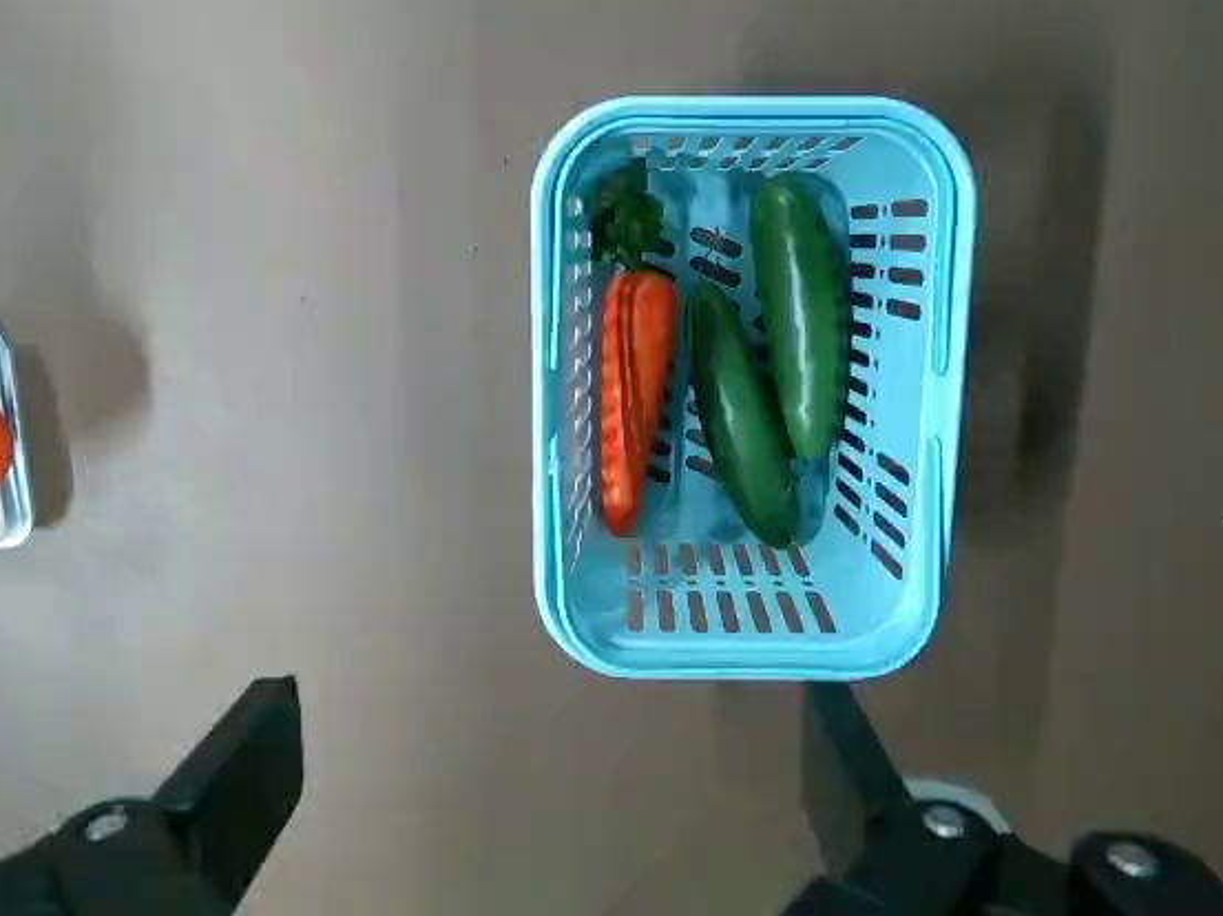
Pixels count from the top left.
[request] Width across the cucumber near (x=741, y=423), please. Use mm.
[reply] ~43mm
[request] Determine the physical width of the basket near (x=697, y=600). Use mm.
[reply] ~197mm
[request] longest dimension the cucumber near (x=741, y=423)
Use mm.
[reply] ~164mm
